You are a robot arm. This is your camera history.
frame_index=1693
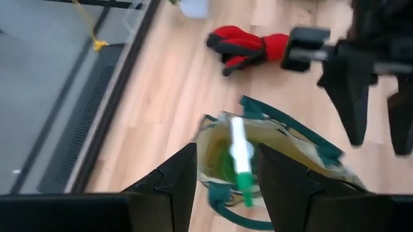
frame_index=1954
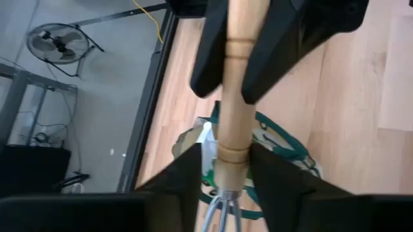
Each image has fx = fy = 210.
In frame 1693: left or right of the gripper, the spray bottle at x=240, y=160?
right

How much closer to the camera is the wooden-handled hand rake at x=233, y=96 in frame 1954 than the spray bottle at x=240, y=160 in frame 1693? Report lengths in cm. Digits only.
12.1

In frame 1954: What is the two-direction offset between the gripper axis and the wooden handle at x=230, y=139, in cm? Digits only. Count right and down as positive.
[0.0, -1.4]

